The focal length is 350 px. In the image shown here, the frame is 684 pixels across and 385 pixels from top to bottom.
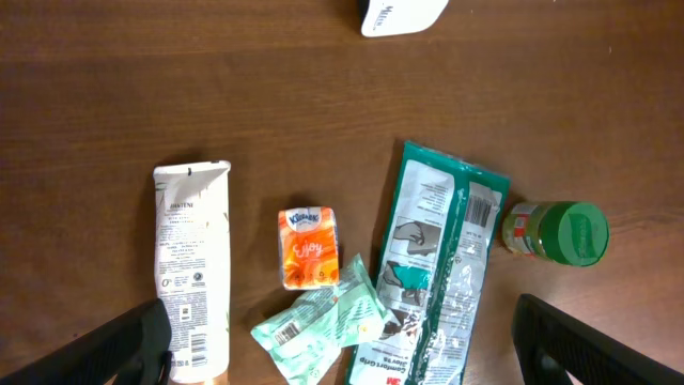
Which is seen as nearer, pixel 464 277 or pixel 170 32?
pixel 170 32

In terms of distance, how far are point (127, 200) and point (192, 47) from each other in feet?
0.527

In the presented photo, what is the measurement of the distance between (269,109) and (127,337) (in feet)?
1.002

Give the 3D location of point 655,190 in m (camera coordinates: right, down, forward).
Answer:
(0.444, -0.003, 0.488)

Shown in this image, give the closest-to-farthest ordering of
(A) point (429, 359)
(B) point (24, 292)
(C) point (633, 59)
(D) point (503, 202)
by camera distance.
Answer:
(B) point (24, 292), (A) point (429, 359), (D) point (503, 202), (C) point (633, 59)

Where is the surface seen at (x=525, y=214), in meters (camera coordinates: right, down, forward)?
(0.203, 0.024, 0.385)

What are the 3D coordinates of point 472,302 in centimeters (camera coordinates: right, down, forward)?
(14.8, 12.4, 39.4)

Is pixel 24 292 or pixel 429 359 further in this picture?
pixel 429 359

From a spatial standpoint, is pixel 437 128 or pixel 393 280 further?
pixel 437 128

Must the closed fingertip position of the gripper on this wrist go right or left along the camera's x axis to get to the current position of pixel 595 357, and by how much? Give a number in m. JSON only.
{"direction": "right", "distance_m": 0.050}

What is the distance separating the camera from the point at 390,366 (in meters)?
0.365

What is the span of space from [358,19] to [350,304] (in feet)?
0.996

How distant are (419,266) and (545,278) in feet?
0.619

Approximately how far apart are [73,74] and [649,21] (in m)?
0.726

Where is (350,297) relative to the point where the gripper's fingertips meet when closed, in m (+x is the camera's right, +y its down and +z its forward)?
(0.007, 0.066, 0.237)

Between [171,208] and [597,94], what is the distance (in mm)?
544

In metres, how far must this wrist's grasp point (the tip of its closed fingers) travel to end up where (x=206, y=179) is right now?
0.251

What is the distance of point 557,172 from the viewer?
0.445 m

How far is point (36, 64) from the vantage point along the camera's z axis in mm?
307

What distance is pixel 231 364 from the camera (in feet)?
1.111

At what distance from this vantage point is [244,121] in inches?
13.80

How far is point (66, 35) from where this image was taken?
1.029ft

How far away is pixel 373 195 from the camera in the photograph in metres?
0.382

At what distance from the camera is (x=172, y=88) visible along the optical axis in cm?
33.4

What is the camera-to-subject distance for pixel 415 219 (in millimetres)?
371

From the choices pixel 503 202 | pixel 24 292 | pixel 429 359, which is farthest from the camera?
pixel 503 202

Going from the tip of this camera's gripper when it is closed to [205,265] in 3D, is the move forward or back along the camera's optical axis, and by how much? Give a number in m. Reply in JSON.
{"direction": "forward", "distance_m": 0.210}
